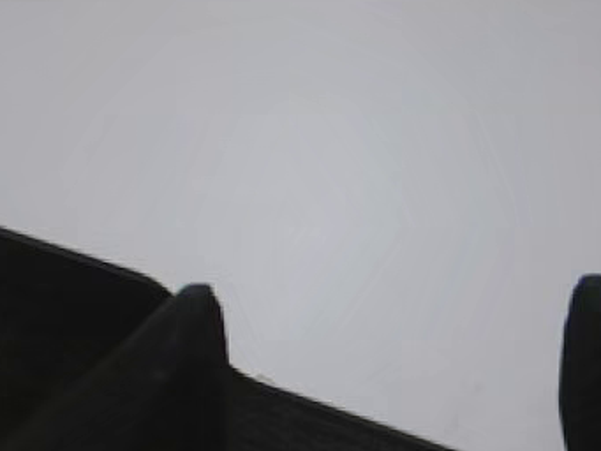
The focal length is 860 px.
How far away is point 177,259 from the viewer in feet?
1.15

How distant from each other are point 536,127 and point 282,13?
12.5 cm

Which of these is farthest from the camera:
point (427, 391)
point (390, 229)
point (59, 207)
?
point (59, 207)

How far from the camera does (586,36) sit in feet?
1.17

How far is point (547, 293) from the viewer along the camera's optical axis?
1.048ft

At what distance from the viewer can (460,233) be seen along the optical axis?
0.33 metres

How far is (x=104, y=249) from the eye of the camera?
1.168ft

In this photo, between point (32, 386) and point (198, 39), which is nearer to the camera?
point (198, 39)

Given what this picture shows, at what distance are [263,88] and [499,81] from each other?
3.97 inches

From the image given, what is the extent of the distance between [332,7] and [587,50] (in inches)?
4.48

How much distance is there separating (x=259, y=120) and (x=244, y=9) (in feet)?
0.19

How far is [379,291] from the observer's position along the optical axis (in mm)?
331

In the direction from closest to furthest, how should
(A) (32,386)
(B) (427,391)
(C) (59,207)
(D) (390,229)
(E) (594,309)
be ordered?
(E) (594,309) < (B) (427,391) < (D) (390,229) < (C) (59,207) < (A) (32,386)

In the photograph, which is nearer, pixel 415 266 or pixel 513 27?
pixel 415 266

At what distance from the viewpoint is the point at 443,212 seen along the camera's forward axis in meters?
0.34

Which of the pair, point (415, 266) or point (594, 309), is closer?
point (594, 309)

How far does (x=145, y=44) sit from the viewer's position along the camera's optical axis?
0.39 m

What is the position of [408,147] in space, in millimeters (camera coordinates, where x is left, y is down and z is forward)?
(-44, -32, 351)

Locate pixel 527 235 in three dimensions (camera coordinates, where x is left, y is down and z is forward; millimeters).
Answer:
(-88, 4, 329)

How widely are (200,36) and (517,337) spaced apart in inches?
7.49

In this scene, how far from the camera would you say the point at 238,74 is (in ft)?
1.23

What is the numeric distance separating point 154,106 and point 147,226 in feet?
0.18

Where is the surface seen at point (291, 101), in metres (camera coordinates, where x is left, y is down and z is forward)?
(0.004, -0.053, 0.367)
